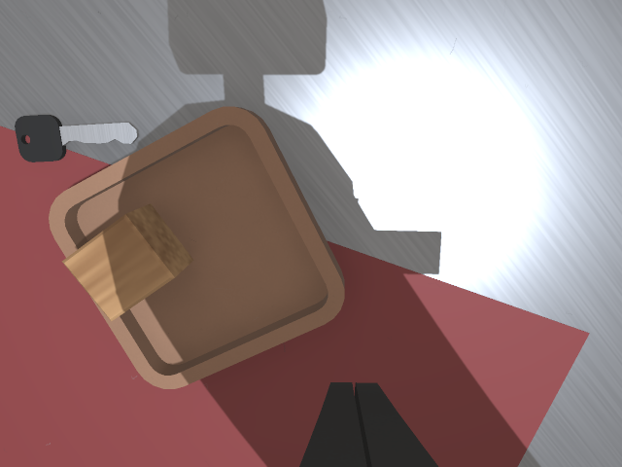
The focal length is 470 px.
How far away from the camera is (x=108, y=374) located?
0.726 feet

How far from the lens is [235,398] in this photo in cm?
22.0

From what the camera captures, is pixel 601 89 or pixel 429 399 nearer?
pixel 601 89

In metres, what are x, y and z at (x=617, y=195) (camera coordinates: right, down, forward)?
(0.123, -0.015, 0.188)

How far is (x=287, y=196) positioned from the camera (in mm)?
184

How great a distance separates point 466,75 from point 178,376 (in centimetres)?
17.3

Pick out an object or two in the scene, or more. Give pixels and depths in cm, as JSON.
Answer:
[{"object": "block", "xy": [128, 261], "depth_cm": 17.7}, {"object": "key", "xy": [58, 136], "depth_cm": 19.4}, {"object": "tray", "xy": [226, 240], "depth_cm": 19.9}]

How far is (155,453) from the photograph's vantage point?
0.755 ft

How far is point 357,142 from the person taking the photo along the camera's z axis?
0.622ft

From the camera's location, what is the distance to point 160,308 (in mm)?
209

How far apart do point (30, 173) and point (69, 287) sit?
0.172 feet

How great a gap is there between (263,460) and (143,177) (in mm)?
145

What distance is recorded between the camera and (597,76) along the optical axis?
7.02 inches

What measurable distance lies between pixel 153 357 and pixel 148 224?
0.065m

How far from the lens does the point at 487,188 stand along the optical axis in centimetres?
19.1

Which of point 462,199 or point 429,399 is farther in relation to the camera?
point 429,399

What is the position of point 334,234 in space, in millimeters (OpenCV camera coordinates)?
(10, 1, 199)

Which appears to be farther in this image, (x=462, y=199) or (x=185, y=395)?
(x=185, y=395)
